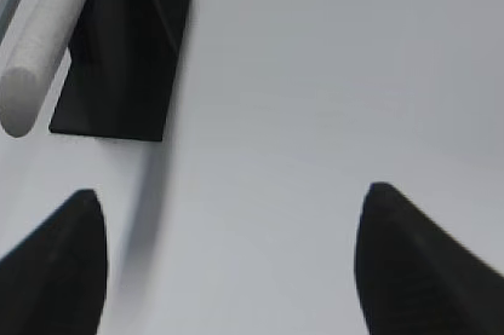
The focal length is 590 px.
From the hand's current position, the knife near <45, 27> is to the left.
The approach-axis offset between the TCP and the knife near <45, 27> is 17 centimetres.
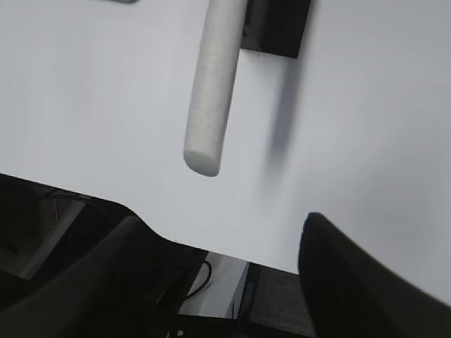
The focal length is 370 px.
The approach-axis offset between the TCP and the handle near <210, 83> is 8 centimetres.
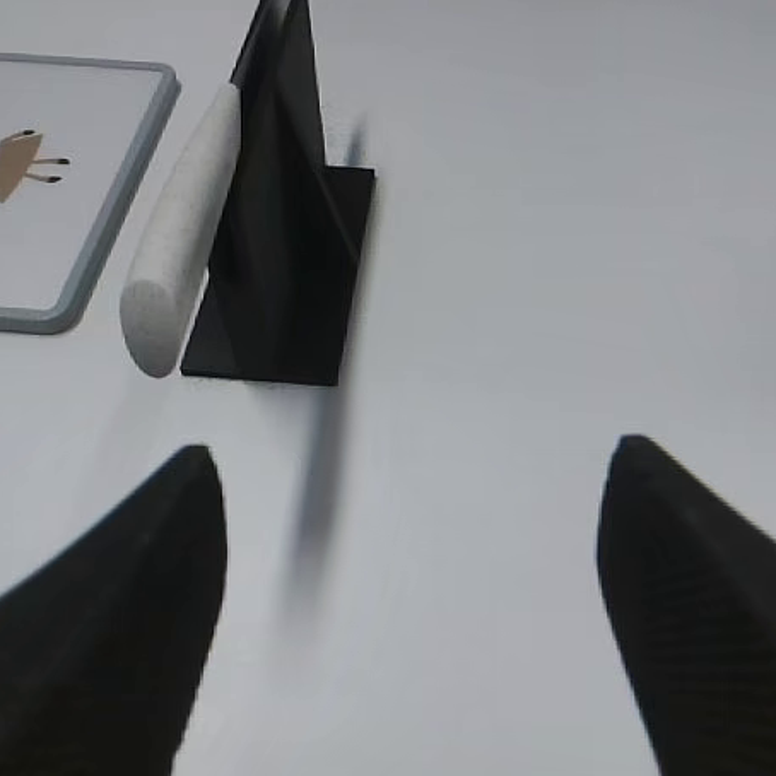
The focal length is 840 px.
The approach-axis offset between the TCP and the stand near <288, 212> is 29 centimetres.
